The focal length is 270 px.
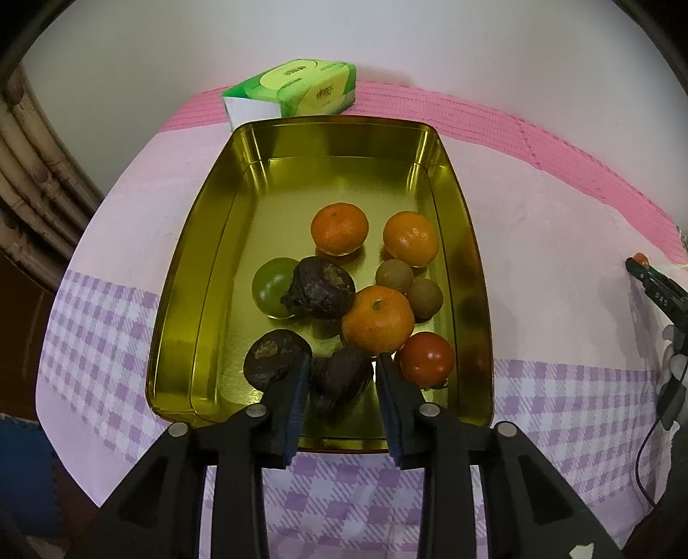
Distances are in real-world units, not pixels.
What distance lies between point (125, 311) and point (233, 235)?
0.391ft

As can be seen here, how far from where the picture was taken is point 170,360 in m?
0.128

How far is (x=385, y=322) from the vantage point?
13.7 cm

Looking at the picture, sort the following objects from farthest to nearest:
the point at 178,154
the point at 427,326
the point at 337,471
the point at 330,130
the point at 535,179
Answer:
the point at 178,154 → the point at 535,179 → the point at 330,130 → the point at 427,326 → the point at 337,471

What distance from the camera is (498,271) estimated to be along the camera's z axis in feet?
0.610

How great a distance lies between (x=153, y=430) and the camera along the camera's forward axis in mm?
135

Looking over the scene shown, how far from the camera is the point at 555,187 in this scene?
23.4 cm

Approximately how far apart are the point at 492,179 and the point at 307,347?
0.814 feet

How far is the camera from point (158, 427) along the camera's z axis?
0.136m

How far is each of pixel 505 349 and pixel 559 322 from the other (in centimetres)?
6.8

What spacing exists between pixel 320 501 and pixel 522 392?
15.4cm

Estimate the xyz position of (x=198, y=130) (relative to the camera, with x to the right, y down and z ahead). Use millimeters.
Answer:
(-200, -226, 279)

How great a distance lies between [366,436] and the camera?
0.457 ft

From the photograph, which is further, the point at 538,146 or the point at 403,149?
the point at 538,146

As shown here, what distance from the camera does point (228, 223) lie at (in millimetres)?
199

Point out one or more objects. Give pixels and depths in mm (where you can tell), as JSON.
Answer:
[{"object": "green tissue pack", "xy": [292, 87], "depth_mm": 199}, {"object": "red tomato", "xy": [427, 359], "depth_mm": 134}, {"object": "green fruit", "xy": [272, 285], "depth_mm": 146}, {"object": "gold tin tray", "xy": [201, 275], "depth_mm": 167}, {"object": "black cable", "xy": [637, 464]}]

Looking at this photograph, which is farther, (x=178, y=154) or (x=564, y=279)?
(x=178, y=154)

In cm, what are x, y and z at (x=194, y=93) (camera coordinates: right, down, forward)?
(-29.3, -39.4, 35.3)
